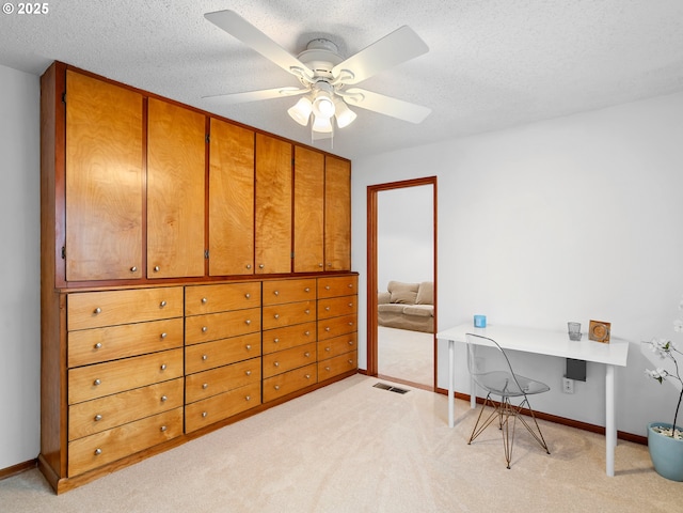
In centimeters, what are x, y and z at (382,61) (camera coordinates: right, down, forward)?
(18, -86, 161)

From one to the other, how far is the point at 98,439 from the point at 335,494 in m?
1.45

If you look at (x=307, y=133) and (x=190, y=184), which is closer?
(x=190, y=184)

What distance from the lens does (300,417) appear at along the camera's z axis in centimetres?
305

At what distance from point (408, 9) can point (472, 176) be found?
2053 millimetres

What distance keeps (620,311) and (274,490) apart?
2.72 m

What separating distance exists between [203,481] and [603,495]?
2.30 metres

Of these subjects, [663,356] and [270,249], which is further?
[270,249]

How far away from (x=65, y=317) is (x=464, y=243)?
10.3 ft

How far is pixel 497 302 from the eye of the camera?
3314mm

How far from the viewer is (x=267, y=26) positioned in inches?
71.3

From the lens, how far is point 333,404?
331cm

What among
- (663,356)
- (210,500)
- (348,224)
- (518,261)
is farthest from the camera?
(348,224)

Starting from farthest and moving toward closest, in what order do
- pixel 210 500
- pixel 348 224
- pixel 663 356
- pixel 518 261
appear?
pixel 348 224, pixel 518 261, pixel 663 356, pixel 210 500

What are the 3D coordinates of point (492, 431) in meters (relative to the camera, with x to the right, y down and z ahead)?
(1.16, 1.34, 2.81)

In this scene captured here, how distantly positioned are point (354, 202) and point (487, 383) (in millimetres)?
2454

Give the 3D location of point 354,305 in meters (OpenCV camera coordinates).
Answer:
(0.15, 0.56, 4.25)

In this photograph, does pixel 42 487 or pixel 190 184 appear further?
pixel 190 184

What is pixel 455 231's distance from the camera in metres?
3.57

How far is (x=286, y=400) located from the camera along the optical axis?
11.1ft

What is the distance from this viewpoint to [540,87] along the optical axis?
2.47m

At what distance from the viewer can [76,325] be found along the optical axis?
2.11m

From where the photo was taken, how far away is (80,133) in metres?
2.23
